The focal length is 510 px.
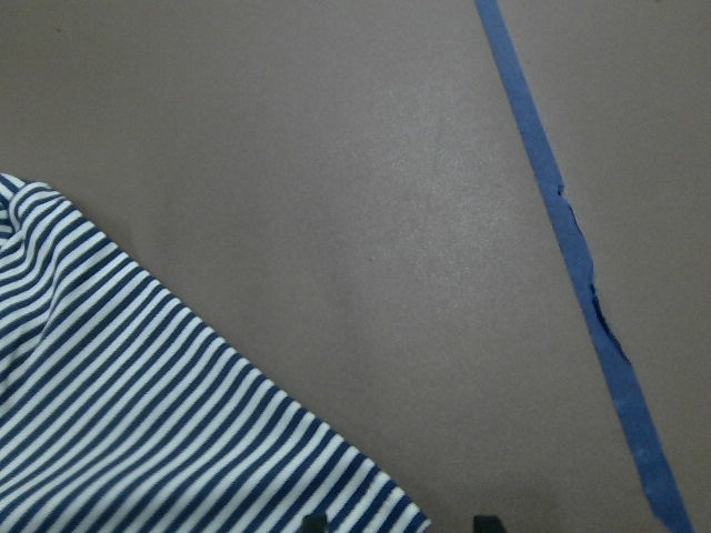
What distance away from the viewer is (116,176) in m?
0.227

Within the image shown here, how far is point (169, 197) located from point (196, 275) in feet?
0.134

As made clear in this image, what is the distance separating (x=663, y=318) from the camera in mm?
180

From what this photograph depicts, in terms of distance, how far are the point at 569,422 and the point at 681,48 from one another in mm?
176

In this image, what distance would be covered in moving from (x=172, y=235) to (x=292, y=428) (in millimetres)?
95

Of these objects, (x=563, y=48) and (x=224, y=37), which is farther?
(x=224, y=37)

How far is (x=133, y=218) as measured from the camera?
0.218 meters

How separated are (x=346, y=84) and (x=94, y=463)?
0.601 ft

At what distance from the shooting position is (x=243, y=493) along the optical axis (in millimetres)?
164

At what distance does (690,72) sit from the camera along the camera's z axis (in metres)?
0.222

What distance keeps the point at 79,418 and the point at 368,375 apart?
10.5 centimetres

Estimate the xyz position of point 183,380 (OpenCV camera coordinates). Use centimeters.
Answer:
(-6.3, 4.2, 18.6)

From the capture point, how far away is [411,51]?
24.1cm

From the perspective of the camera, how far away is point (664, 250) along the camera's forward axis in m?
0.190

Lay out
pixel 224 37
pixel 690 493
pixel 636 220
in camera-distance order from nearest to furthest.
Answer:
pixel 690 493 → pixel 636 220 → pixel 224 37

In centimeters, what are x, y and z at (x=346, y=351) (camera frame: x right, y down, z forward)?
(-0.4, 3.1, 18.6)

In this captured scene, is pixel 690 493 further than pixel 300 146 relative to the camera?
No

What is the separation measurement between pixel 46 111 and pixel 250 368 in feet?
0.556

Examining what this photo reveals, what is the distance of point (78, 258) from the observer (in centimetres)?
20.2

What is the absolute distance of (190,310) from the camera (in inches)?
7.74

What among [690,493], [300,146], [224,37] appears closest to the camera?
[690,493]

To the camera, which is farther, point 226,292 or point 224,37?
point 224,37

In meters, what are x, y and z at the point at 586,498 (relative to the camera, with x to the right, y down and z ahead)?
(0.071, 0.072, 0.159)
